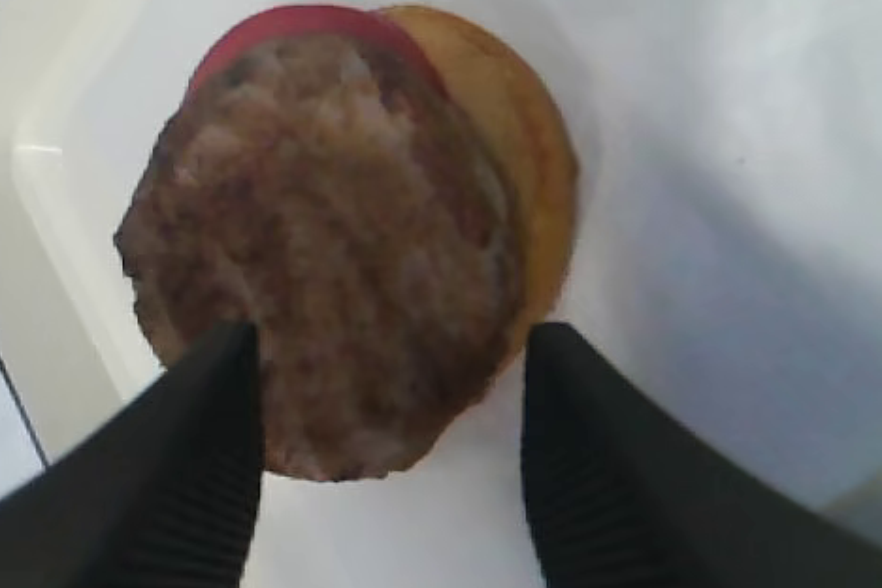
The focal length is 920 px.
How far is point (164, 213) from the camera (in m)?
0.188
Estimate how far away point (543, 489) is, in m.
0.107
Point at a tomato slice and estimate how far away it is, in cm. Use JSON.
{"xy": [370, 29], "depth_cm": 18.9}
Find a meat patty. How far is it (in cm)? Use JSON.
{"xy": [321, 200], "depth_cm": 17.2}
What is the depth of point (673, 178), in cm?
17.7
